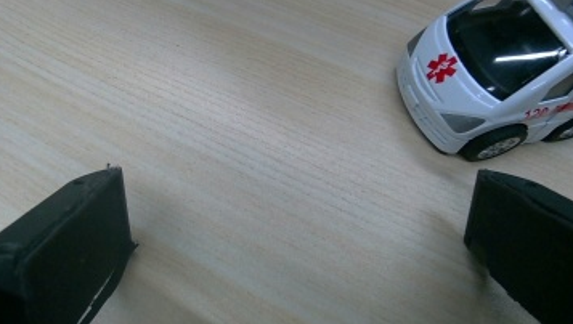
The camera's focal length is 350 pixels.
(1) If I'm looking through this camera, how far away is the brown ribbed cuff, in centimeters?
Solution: This image doesn't seem to have a brown ribbed cuff in it.
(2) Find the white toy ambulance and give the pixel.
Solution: (516,61)
